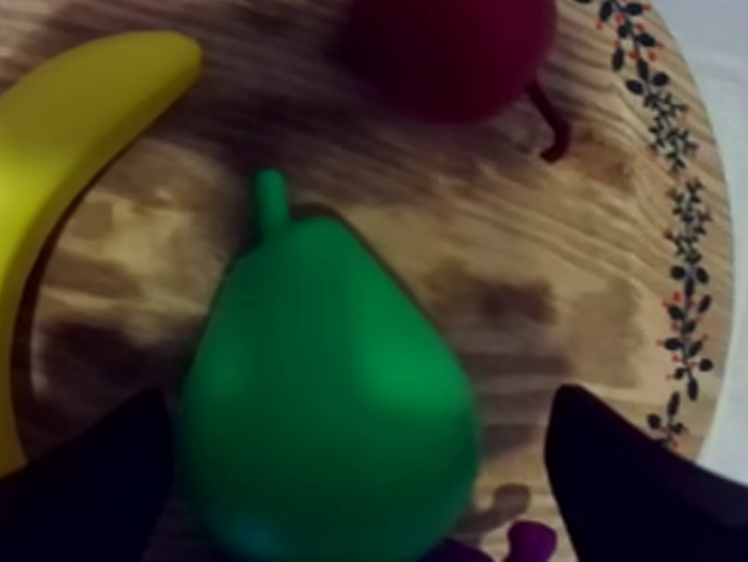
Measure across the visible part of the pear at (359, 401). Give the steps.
Actual size ~ 5.9 cm
Edges: (199, 344), (478, 444)
Apparent size = sqrt((478 - 199)**2 + (444 - 344)**2) = 296 px
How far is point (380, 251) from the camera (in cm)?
15.4
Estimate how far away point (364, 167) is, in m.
0.149
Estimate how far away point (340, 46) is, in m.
0.142
